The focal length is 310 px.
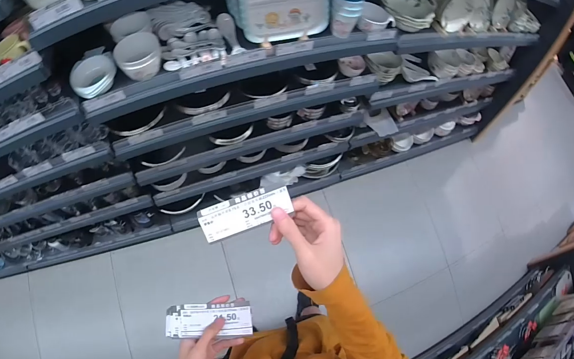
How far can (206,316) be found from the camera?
1.268 ft

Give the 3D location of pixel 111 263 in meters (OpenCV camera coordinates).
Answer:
(-0.908, 0.448, 1.392)

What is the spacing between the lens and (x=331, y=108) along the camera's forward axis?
1143 millimetres

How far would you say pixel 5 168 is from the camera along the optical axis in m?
0.704

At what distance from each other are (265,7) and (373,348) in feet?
2.397

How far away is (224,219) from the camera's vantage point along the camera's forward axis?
322 mm

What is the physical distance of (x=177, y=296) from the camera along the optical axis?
138.2 cm

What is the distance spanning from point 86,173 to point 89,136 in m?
0.263

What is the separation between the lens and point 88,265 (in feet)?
4.462

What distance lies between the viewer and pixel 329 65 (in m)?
0.969

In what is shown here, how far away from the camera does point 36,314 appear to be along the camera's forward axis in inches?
47.54

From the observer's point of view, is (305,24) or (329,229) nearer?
(329,229)

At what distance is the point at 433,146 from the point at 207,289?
1.592 meters

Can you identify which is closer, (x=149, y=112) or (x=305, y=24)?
(x=305, y=24)

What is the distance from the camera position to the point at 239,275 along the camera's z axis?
1.502m

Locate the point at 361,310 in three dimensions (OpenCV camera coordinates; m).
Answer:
(0.097, 0.154, 0.344)

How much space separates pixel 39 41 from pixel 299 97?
0.722m

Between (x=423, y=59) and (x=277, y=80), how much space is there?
0.785m

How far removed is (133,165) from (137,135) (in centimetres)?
18.5

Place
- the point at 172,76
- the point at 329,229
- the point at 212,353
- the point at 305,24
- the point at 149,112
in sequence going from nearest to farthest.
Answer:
the point at 329,229, the point at 212,353, the point at 172,76, the point at 305,24, the point at 149,112

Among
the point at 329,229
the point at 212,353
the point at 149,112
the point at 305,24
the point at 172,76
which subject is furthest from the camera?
the point at 149,112

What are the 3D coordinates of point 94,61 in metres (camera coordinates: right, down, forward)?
(-0.457, -0.306, 0.616)
